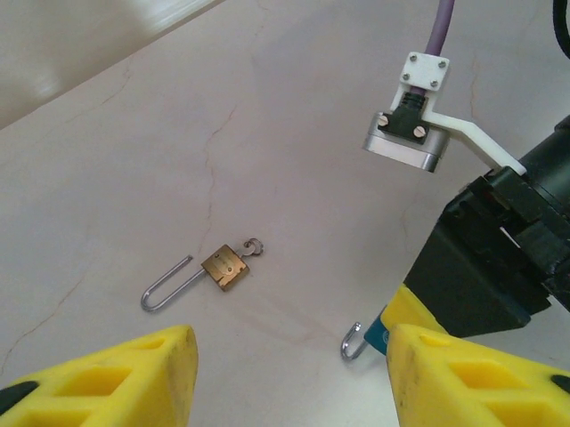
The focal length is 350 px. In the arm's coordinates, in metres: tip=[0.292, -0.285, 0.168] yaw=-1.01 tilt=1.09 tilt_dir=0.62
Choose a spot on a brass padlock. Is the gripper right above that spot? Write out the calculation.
Brass padlock: pixel (223, 269)
Spot straight below the gripper: (322, 414)
Gap right in the picture ≈ -0.067 m
Gap up in the picture ≈ 0.096 m
Picture right, in the arm's axes = (cos(yaw), sin(yaw)) = (cos(-1.01), sin(-1.01)) = (0.532, -0.847)
Picture up, in the arm's axes = (-sin(yaw), cos(yaw)) = (0.847, 0.532)
Move = gap right × picture right + gap up × picture up = -0.067 × (0.532, -0.847) + 0.096 × (0.847, 0.532) = (0.046, 0.108) m
Goal = tip + move = (0.292, -0.285) + (0.046, 0.108) = (0.338, -0.177) m
Length of the move = √(0.046² + 0.108²) = 0.117 m
Lined up (within 0.02 m)? 0.117 ≥ 0.02, so no
